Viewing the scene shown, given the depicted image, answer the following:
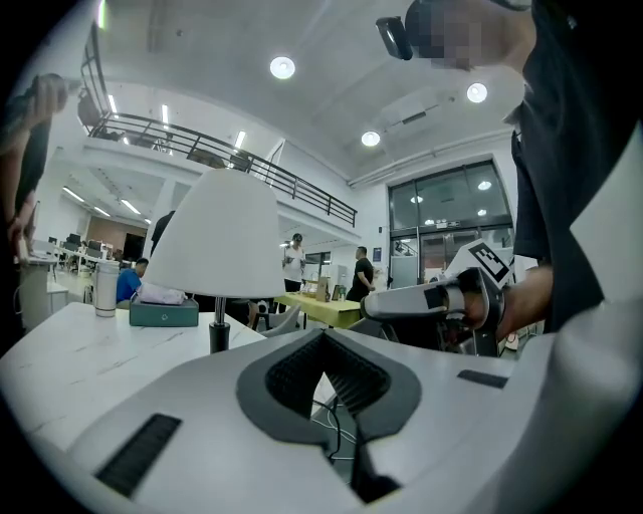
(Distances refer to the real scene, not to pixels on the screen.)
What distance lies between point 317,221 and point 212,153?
311.4 centimetres

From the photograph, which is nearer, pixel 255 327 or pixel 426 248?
pixel 255 327

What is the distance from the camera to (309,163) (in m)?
4.24

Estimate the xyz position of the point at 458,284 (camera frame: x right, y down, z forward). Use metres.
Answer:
(0.141, 0.030, 0.124)

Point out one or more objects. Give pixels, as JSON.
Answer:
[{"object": "pale tumbler", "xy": [105, 290]}, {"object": "teal tissue box", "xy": [164, 313]}]

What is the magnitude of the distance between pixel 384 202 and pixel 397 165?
1.26 meters

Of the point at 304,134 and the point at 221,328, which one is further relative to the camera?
the point at 304,134

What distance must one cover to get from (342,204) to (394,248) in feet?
7.26

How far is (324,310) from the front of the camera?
131.6 cm

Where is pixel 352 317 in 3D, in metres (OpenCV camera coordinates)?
(0.278, 0.571, 1.328)

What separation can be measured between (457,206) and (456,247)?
3.733 feet

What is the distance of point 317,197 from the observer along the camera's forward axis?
433.6cm

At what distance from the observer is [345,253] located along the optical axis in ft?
17.92

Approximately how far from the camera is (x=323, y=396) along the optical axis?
222 millimetres

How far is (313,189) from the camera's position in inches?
168.74

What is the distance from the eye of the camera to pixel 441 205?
3.52m

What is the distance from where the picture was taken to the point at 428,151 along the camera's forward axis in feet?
10.56
